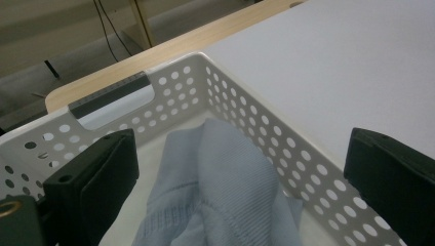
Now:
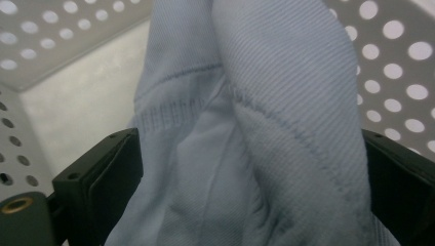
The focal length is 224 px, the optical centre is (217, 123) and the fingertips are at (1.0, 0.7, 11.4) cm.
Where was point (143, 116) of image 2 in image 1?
[152, 217]
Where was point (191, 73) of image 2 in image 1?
[187, 185]
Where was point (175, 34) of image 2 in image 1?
[179, 158]
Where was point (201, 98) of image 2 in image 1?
[194, 204]
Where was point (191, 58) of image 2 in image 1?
[188, 175]
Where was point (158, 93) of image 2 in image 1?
[164, 200]
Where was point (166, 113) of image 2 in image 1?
[169, 215]
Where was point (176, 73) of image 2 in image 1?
[178, 185]
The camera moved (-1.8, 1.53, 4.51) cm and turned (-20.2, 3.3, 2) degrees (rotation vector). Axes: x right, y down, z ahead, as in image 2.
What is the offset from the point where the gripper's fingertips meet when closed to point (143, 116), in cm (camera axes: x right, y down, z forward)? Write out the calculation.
Same point in image 1: (152, 217)
Lens distortion: too large to triangulate
Depth ≈ 10.9 cm
Right of the camera = (x − centre x) × depth / focal length = (143 − 217) × 10.9 / 224 = -3.6 cm
Down from the camera = (y − centre y) × depth / focal length = (116 − 123) × 10.9 / 224 = -0.3 cm
Offset = (right, down, depth) − fingertips = (-3.6, -0.3, 10.9) − (1.0, 0.7, 11.4) = (-4.6, -1.0, -0.5) cm
Between the fingers? maybe
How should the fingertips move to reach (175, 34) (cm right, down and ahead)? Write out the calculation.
Same point in image 1: (179, 158)
Lens distortion: small
With the camera's turn undone = (179, 158) rotated by (20.2, -3.3, -2) degrees = (165, 80)
Disparity in y = 80 − 34 = 46 px
Pixels from centre = 80 − 123 = -43 px
Depth = (focal length × move down − pixels from centre × move ahead) / disparity = (224 × 1.53 − (-43) × 4.51) / 46 = (342.72 − (-193.93)) / 46 = 536.65 / 46 = 11.7 cm
Right of the camera = (x − centre x) × depth / focal length = (175 − 217) × 11.7 / 224 = -2.2 cm
Down from the camera = (y − centre y) × depth / focal length = (34 − 123) × 11.7 / 224 = -4.6 cm
Offset = (right, down, depth) − fingertips = (-2.2, -4.6, 11.7) − (1.0, 0.7, 11.4) = (-3.2, -5.3, 0.3) cm
Between the fingers? no
